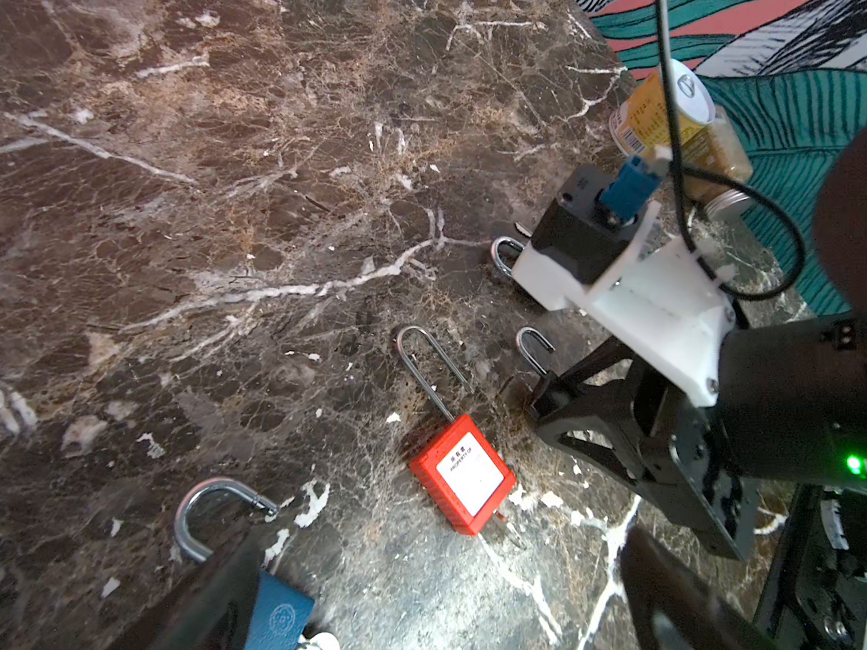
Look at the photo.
Q: Does aligning the hand with the blue padlock at pixel column 272, row 622 involve moving right?
A: No B: Yes
A: A
Q: gripper pushed 40 millimeters where it points... still short of the blue padlock at pixel column 272, row 622?
A: Yes B: No
A: B
